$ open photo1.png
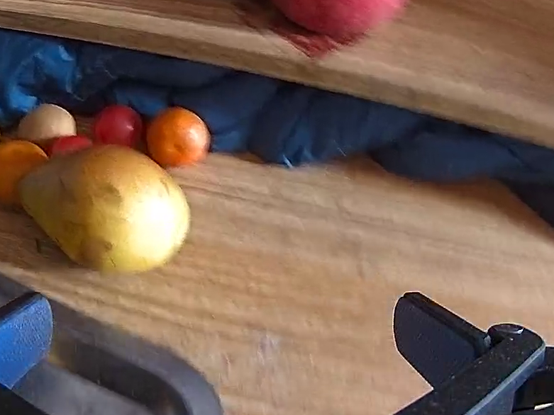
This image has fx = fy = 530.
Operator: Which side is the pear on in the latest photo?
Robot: Left
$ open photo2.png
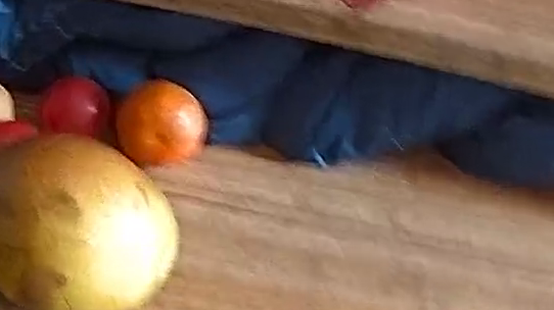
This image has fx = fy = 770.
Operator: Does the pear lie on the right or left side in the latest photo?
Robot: Left
